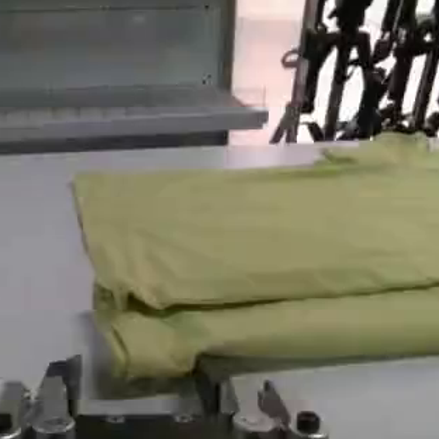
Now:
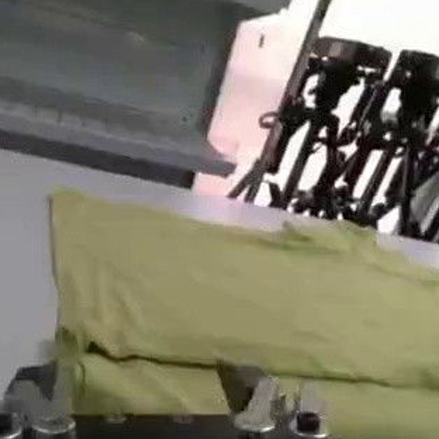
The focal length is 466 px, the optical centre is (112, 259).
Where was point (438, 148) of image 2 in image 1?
out of view
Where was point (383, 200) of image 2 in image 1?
[438, 108]
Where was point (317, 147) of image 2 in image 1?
[350, 71]
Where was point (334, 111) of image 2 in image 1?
[361, 28]
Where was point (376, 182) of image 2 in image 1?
[425, 90]
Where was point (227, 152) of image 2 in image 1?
[255, 102]
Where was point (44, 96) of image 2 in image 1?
[59, 98]
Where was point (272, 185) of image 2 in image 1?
[310, 124]
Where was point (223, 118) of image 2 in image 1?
[243, 70]
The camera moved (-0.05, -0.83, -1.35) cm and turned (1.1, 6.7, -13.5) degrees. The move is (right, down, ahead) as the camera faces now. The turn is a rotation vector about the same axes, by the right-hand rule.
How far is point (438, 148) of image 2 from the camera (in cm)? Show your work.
In image 1: out of view, so can't triangulate
Depth by eye ≈ 147.2 cm
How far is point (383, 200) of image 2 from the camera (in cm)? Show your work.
In image 1: (438, 108)
Lens distortion: small
Without the rotation = (438, 108) rotated by (-1.1, -6.7, 13.5) degrees = (384, 196)
Disparity in y = 196 − 200 = -4 px, too small to triangulate
Depth by eye ≈ 146.9 cm
